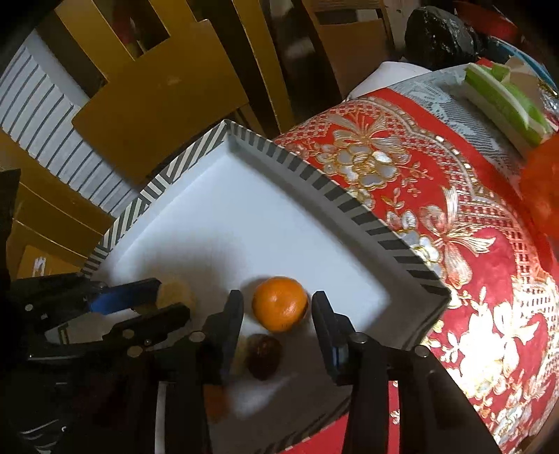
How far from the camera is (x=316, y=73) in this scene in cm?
50.5

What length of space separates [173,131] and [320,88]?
0.466m

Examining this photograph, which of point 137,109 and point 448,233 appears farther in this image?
point 137,109

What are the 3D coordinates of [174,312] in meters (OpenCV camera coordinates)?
(-0.062, 0.044, 0.117)

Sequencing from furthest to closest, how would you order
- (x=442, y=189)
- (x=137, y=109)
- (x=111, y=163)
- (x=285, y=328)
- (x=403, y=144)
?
(x=111, y=163) > (x=137, y=109) > (x=403, y=144) > (x=442, y=189) > (x=285, y=328)

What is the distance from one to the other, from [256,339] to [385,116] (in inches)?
9.60

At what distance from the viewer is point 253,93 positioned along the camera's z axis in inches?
21.41

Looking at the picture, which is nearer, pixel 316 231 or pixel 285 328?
pixel 285 328

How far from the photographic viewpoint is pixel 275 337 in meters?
0.129

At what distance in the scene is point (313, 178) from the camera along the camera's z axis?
0.137 meters

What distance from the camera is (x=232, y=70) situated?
1.275 ft

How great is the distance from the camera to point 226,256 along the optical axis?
16.1 centimetres

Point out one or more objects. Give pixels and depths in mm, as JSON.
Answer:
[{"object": "tray", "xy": [245, 224], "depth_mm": 168}, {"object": "red cloth", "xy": [454, 224], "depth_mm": 126}]

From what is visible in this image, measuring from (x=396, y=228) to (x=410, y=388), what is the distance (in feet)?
0.376

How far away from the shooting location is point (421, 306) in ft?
0.331

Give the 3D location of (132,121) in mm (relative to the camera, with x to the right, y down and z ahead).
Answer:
(-330, -275, 356)

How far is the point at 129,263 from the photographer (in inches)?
7.37

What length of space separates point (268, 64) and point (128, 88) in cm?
39.0
